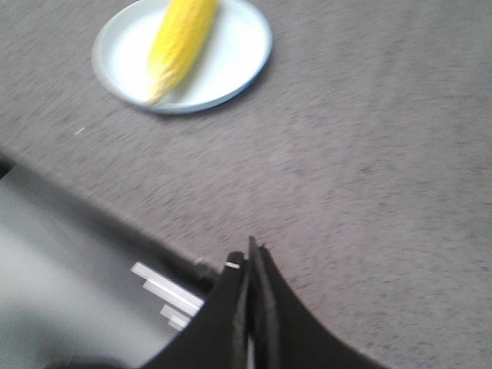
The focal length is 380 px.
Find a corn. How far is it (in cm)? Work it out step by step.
Pixel: (187, 22)
Edges: (153, 40), (196, 58)
Span in the image = √((196 − 153)² + (58 − 40)²) = 47 px
Physical span ≈ 4.5 cm
Distance from the camera = focal length × physical span / span in the image = 380 × 4.5 / 47 = 36.4 cm
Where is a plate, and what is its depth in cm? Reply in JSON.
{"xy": [236, 49], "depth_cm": 43.1}
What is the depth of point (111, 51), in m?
0.421
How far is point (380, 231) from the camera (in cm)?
31.5
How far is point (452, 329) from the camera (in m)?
0.273
